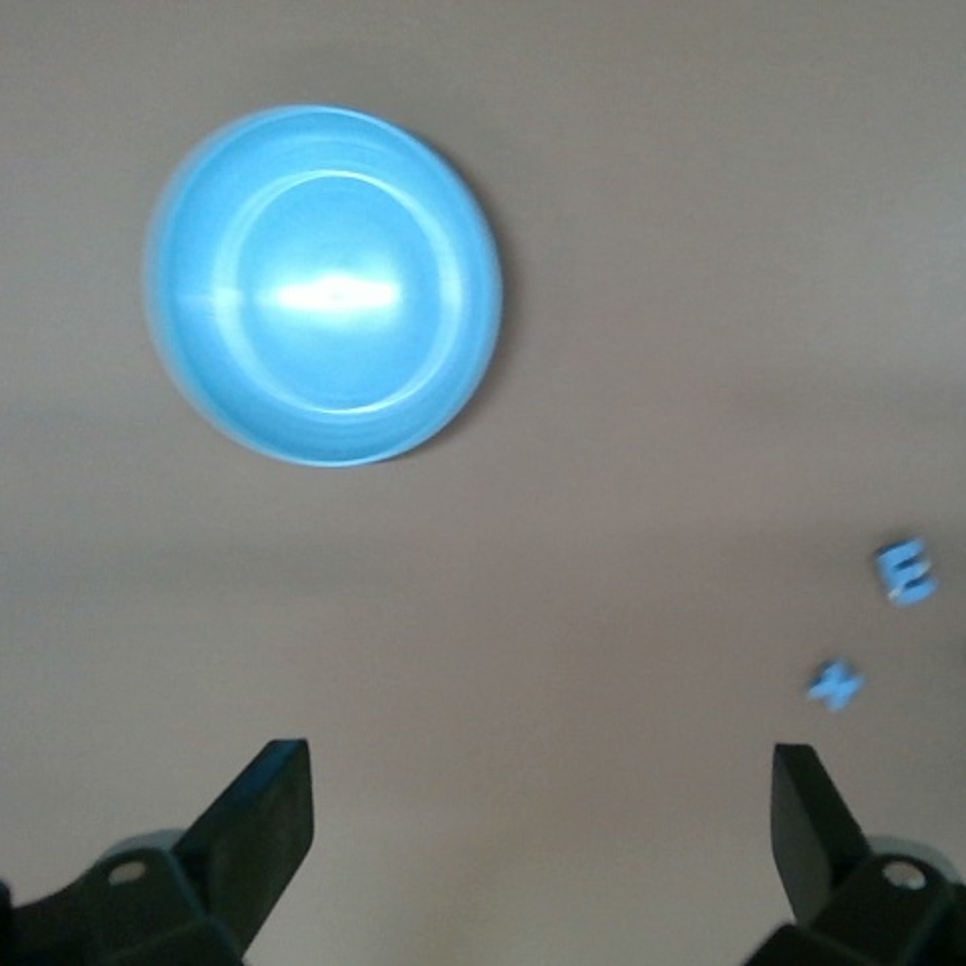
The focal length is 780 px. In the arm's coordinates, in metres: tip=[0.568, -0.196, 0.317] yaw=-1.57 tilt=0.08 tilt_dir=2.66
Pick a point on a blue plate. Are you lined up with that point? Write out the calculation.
Blue plate: at (327, 296)
Spot straight below the gripper: (594, 507)
Gap right in the image ≈ -0.156 m
Gap up in the image ≈ 0.130 m
Image right, in the arm's axes = (cos(yaw), sin(yaw)) = (cos(-1.57), sin(-1.57)) = (0.001, -1.000)
Image up, in the arm's axes = (-sin(yaw), cos(yaw)) = (1.000, 0.001)
Move = gap right × image right + gap up × image up = -0.156 × (0.001, -1.000) + 0.130 × (1.000, 0.001) = (0.130, 0.156) m
Target = tip + move = (0.568, -0.196) + (0.130, 0.156) = (0.698, -0.040) m
Distance to move = √(0.130² + 0.156²) = 0.203 m
Lined up (within 0.02 m)? 0.203 ≥ 0.02, so no
